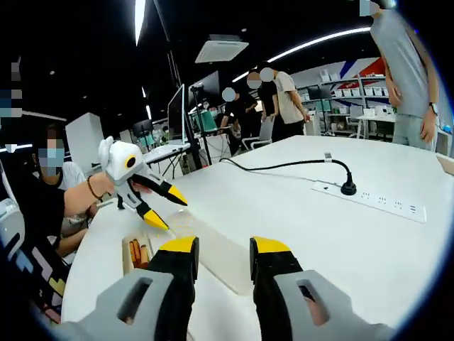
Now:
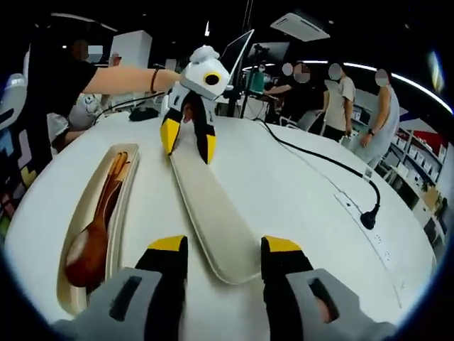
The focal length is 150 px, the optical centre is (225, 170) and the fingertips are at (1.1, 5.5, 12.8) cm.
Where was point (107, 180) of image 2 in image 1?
[134, 266]
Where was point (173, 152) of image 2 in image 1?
[169, 227]
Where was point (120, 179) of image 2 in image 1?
[146, 261]
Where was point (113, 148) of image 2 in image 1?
[124, 241]
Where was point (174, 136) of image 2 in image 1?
[158, 219]
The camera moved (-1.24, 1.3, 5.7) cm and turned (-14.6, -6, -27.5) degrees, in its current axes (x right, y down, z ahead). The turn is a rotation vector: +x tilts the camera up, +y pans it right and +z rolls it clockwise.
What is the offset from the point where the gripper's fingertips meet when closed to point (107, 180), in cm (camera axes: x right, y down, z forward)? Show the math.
In image 1: (134, 266)
Lens distortion: too large to triangulate
Estimated depth ≈ 14.7 cm
Right of the camera ≈ -15.1 cm
Down from the camera ≈ 1.3 cm
From the fingertips = (right, down, depth) − fingertips = (-15.1, 1.3, 14.7) − (1.1, 5.5, 12.8) = (-16.2, -4.2, 1.9) cm
Would closing now pinch that exact spot? no
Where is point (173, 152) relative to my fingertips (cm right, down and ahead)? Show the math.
In image 1: (169, 227)
Lens distortion: small
Without the rotation = (169, 227) rotated by (14.6, 6, 27.5) degrees = (178, 161)
Parallax in y = 161 − 152 = 9 px, too small to triangulate
Estimated depth ≈ 21.3 cm
Right of the camera ≈ -7.8 cm
Down from the camera ≈ -2.6 cm
From the fingertips = (right, down, depth) − fingertips = (-7.8, -2.6, 21.3) − (1.1, 5.5, 12.8) = (-8.9, -8.1, 8.5) cm
Would closing now pinch that exact spot? no
